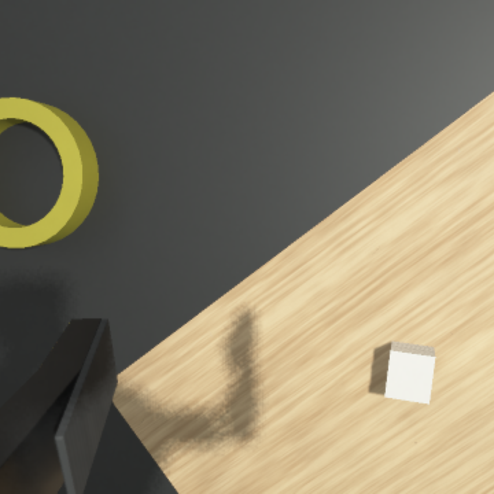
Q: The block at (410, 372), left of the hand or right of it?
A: Right
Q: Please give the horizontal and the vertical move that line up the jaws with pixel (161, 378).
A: 9.8 centimeters to the left, 22.0 centimeters down
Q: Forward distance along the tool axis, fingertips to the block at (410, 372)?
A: 21.6 centimeters
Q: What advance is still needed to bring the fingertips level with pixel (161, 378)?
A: 26.8 centimeters
